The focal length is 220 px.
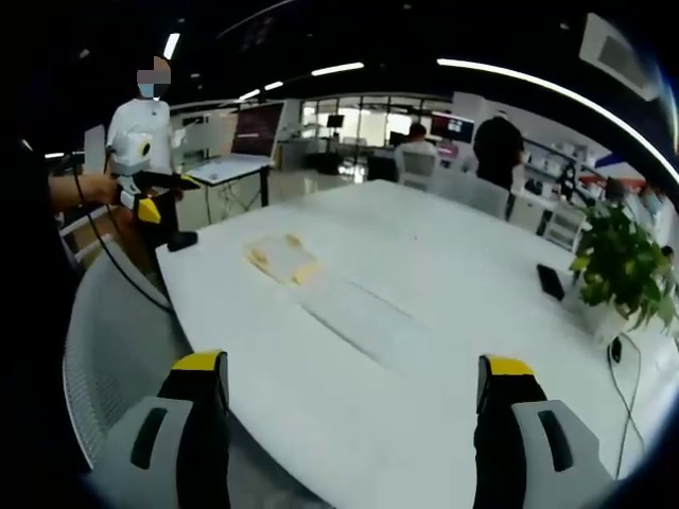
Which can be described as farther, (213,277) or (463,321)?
(213,277)

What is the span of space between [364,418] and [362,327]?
0.147 meters

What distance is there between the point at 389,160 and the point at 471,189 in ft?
12.259

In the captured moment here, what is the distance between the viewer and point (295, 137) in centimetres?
504.8

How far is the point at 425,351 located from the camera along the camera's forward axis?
0.298m

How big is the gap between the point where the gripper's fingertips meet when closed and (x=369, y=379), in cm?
16.5

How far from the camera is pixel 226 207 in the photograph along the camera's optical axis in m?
1.056

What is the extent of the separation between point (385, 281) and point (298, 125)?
591.9 centimetres

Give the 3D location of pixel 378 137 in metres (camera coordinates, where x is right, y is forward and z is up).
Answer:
(0.741, 4.962, 3.000)

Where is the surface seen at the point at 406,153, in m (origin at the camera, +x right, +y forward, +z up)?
(0.653, 2.256, 1.174)

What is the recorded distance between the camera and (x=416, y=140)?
2217 mm

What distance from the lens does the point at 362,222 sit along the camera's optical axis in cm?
68.3

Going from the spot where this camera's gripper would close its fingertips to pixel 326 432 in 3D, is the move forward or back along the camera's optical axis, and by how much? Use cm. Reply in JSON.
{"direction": "forward", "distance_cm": 6.5}

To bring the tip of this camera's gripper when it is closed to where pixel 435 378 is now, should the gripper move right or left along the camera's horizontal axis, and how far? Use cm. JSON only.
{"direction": "right", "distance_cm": 10.7}

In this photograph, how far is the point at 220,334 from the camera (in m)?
0.290

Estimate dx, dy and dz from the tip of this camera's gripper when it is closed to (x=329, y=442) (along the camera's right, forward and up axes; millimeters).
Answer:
(-32, 55, -145)

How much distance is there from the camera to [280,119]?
26.18 inches

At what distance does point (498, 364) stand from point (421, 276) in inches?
15.38

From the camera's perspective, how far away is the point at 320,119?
505.6cm

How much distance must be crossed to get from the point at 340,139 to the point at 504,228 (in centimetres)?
532.9

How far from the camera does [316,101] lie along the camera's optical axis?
16.543ft

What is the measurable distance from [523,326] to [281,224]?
2.184ft

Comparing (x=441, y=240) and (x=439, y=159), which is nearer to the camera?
(x=441, y=240)

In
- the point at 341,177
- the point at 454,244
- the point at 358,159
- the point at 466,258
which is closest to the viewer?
the point at 466,258

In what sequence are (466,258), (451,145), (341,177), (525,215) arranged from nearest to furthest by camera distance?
1. (466,258)
2. (525,215)
3. (451,145)
4. (341,177)

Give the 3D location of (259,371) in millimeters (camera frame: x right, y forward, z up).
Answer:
(-116, 250, -148)

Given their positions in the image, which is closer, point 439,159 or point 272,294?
point 272,294
